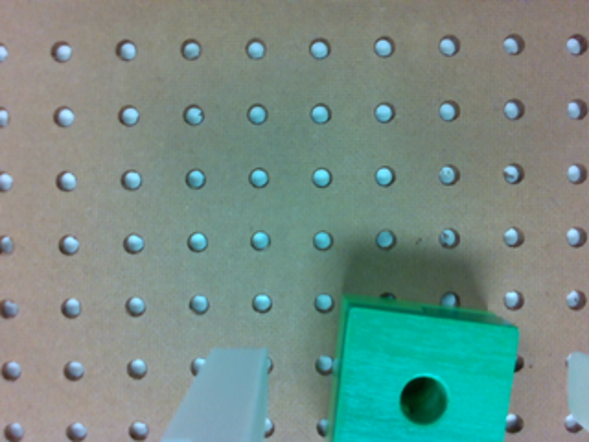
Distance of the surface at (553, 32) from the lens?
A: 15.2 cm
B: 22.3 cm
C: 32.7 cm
B
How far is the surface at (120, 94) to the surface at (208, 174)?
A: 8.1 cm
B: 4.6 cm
B
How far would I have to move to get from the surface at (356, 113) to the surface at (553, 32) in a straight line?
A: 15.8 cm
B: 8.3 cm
B
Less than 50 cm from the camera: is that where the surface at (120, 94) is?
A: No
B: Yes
B
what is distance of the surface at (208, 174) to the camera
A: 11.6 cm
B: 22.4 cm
B
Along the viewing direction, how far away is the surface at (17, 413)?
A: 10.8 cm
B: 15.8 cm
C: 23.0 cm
C
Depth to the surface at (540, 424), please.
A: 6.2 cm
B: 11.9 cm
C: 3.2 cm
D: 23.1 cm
D
